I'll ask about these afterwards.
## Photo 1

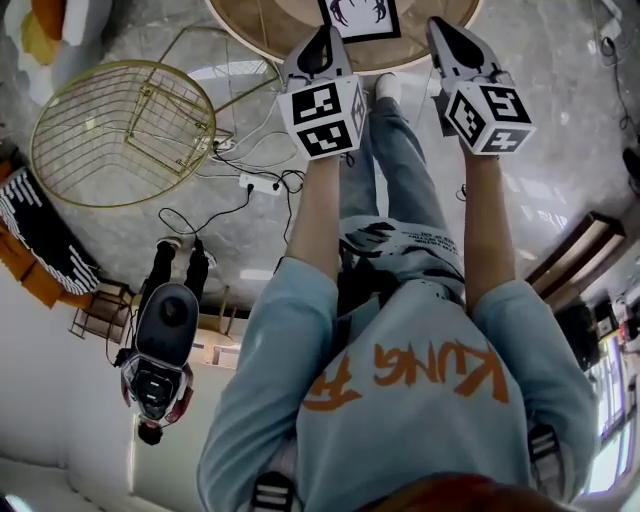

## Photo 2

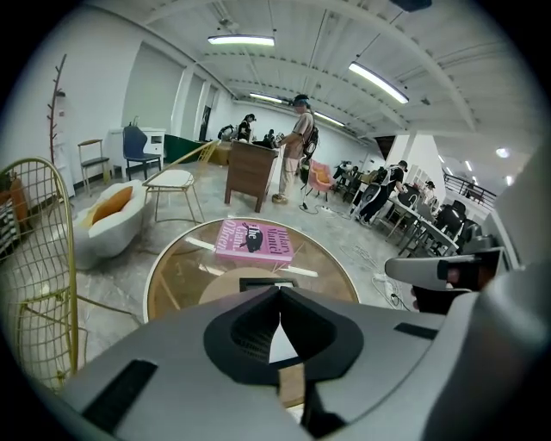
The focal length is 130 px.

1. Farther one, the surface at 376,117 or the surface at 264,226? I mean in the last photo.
The surface at 376,117
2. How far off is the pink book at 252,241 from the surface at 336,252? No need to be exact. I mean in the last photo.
1.2 metres
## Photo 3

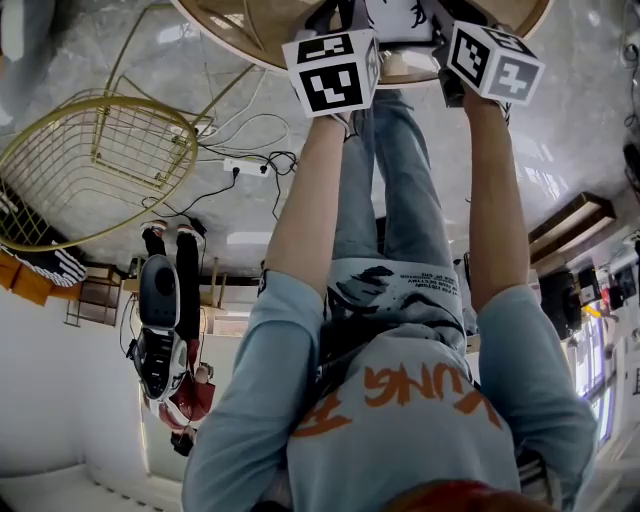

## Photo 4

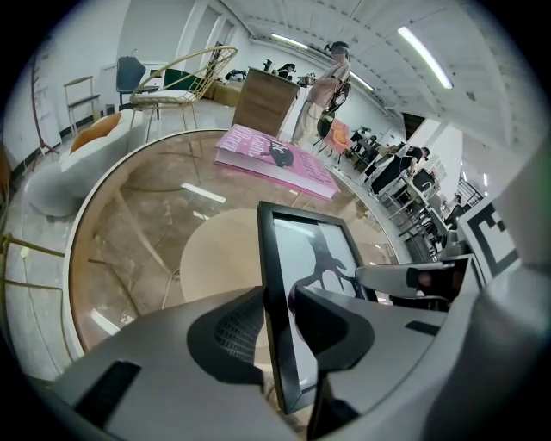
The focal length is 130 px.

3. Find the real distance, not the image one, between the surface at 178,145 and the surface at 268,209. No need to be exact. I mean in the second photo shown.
2.6 metres
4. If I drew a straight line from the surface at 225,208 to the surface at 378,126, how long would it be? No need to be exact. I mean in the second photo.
5.1 metres
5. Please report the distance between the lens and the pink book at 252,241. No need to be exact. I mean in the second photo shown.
0.4 metres
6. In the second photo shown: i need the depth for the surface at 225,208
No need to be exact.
1.4 metres
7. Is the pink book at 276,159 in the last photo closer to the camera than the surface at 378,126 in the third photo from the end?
Yes
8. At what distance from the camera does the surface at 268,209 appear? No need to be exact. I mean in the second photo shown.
1.7 metres
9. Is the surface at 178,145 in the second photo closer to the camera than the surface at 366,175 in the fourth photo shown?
Yes
